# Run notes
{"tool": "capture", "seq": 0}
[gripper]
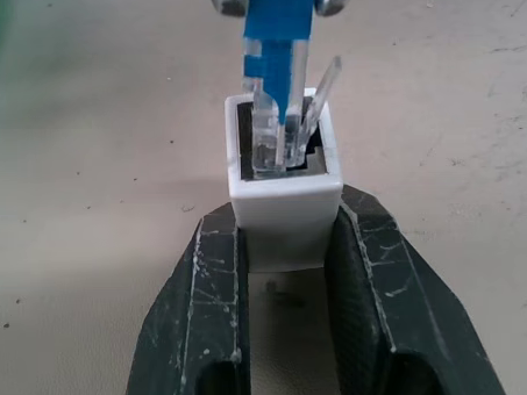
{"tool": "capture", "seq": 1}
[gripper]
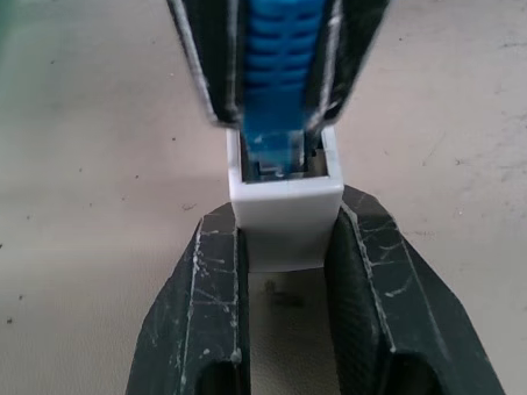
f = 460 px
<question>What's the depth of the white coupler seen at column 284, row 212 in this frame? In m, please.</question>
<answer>0.077 m</answer>
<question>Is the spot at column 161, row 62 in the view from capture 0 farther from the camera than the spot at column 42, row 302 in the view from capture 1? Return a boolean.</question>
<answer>true</answer>
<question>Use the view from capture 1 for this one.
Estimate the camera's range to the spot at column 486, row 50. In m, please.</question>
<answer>0.125 m</answer>
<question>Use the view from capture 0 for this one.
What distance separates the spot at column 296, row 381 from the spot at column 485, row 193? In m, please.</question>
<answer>0.061 m</answer>
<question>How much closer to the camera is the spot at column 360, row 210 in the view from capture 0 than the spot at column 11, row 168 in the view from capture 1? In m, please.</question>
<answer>0.035 m</answer>
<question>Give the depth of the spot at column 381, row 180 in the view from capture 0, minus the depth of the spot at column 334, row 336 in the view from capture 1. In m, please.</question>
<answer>0.028 m</answer>
